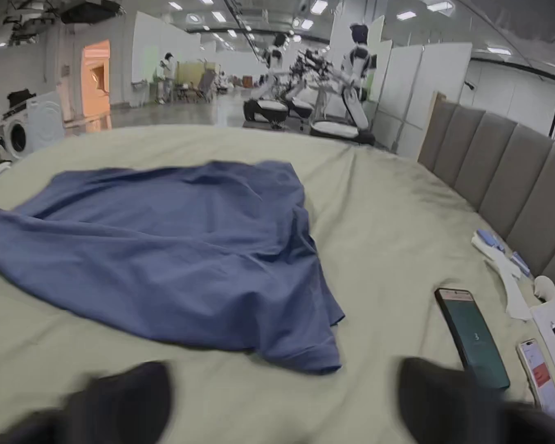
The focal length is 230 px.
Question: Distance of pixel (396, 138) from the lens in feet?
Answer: approximately 10.2ft

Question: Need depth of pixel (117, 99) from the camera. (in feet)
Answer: approximately 17.9ft

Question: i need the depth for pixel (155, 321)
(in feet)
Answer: approximately 0.6ft

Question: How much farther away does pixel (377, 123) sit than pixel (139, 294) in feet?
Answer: approximately 11.4ft

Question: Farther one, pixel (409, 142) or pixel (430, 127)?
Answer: pixel (409, 142)

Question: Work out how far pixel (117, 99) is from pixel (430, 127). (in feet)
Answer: approximately 26.0ft

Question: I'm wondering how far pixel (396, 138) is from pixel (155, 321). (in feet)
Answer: approximately 12.2ft

